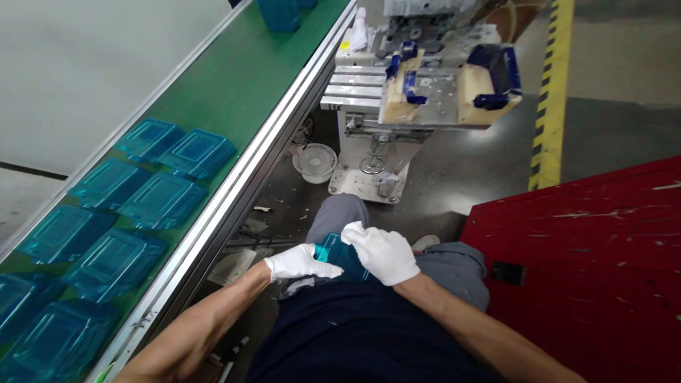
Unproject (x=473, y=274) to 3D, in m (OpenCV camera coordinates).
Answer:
(0.319, 0.268, 0.501)

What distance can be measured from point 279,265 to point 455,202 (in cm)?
118.2

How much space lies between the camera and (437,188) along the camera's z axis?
1236mm

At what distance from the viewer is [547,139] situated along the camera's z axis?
136.1 centimetres

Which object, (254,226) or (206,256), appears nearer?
(206,256)

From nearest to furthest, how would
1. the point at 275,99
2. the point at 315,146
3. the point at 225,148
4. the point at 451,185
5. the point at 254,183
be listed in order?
the point at 225,148 < the point at 254,183 < the point at 275,99 < the point at 315,146 < the point at 451,185

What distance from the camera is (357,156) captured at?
3.299 feet

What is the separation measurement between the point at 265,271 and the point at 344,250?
169mm

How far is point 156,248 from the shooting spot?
0.306 meters

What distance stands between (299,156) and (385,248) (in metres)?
0.889

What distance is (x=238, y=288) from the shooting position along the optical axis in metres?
0.279

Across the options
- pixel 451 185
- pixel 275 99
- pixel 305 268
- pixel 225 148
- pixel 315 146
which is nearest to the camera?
pixel 305 268

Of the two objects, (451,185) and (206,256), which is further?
(451,185)

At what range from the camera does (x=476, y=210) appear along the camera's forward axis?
3.422ft

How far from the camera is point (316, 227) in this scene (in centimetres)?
47.9

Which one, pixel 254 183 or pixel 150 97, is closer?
pixel 254 183

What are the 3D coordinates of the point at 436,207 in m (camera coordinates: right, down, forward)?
(0.553, 0.121, 1.196)

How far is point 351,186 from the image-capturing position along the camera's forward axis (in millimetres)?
1072

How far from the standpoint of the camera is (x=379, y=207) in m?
1.169

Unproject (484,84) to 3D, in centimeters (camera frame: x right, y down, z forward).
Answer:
(18.8, -18.8, 28.0)

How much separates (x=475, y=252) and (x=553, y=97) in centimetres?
168.1

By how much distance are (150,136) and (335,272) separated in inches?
20.93

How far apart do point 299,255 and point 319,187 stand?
0.888 metres
